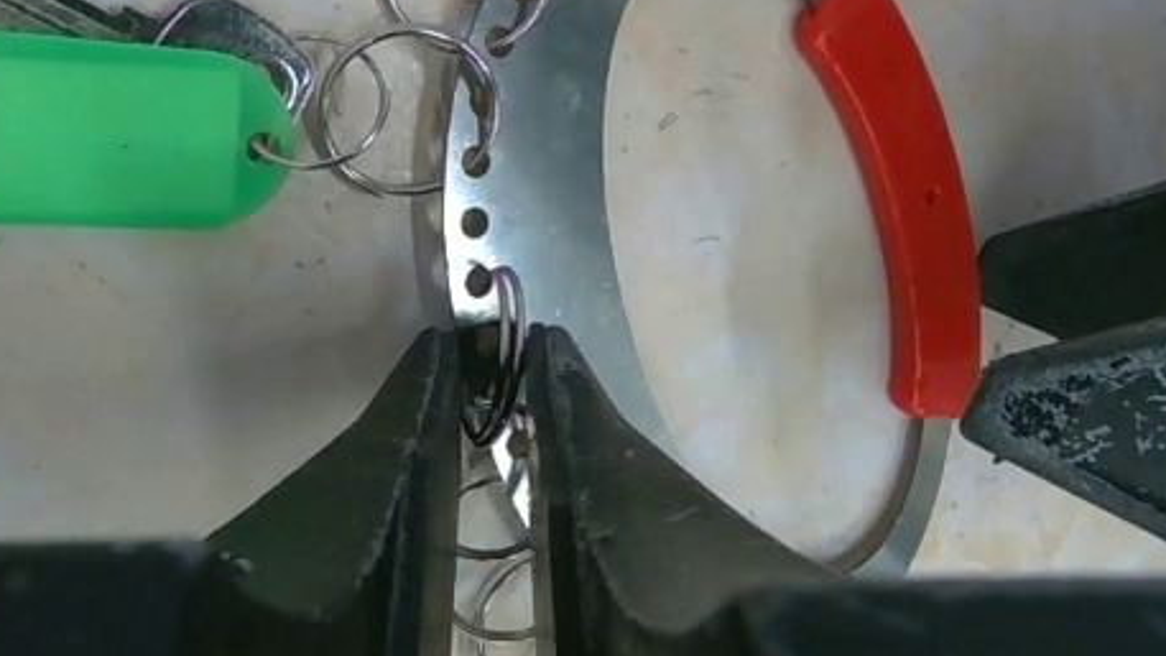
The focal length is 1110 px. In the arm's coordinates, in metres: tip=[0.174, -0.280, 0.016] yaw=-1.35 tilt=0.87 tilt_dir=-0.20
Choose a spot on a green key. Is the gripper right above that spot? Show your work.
Green key: pixel (11, 126)
Going straight down, the gripper lands at: (475, 349)
Error right in the picture ≈ -0.059 m
Error up in the picture ≈ 0.031 m
Picture right, in the arm's axes = (cos(yaw), sin(yaw)) = (cos(-1.35), sin(-1.35)) = (0.219, -0.976)
Picture up, in the arm's axes = (-sin(yaw), cos(yaw)) = (0.976, 0.219)
Move = error right × picture right + error up × picture up = -0.059 × (0.219, -0.976) + 0.031 × (0.976, 0.219) = (0.017, 0.064) m
Goal = tip + move = (0.174, -0.280) + (0.017, 0.064) = (0.191, -0.216) m
Length of the move = √(0.017² + 0.064²) = 0.066 m
Lined up (within 0.02 m)? 0.066 ≥ 0.02, so no
